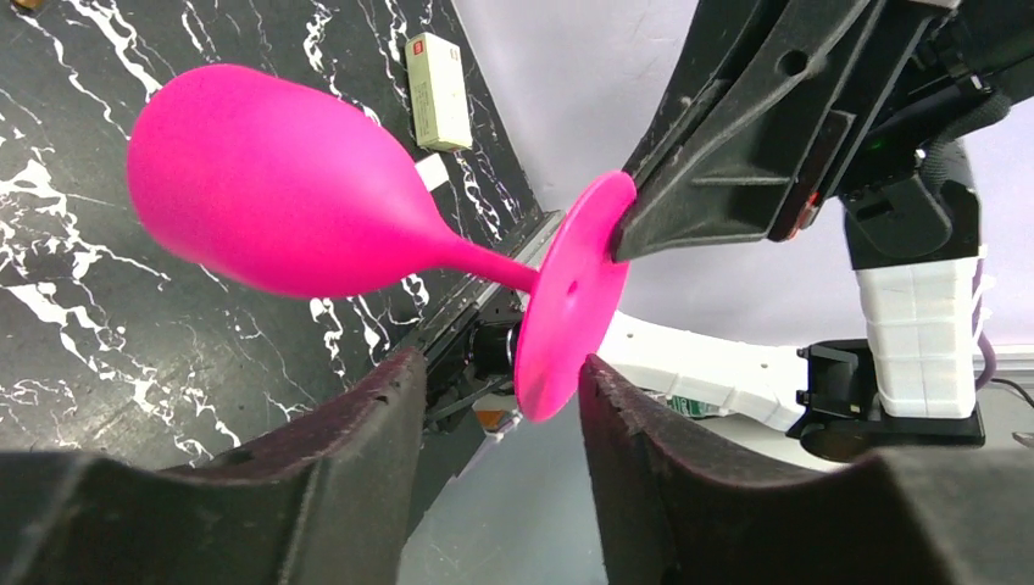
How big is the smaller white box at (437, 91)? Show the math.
Real size ≈ 11.8 cm
Edges: (430, 34), (445, 150)
Size in the image = √((445 - 430)² + (150 - 34)²) = 117 px
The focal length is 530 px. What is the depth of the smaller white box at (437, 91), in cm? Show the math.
Distance from the camera = focal length × real size / size in the image = 530 × 11.8 / 117 = 53.5 cm
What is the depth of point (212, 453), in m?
0.361
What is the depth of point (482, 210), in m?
0.640
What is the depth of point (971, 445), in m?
0.366
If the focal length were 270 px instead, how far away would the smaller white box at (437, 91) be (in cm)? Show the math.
Distance from the camera = focal length × real size / size in the image = 270 × 11.8 / 117 = 27.2 cm
